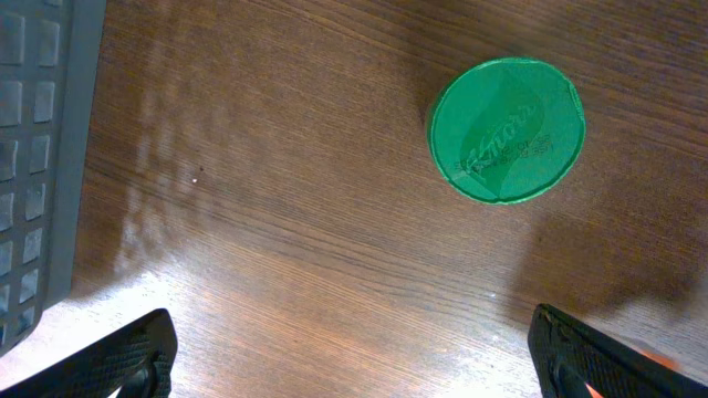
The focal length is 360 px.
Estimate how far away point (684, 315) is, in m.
0.249
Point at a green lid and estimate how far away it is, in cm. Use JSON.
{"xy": [505, 117], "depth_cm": 15.7}
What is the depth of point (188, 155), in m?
0.280
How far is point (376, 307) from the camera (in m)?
0.287
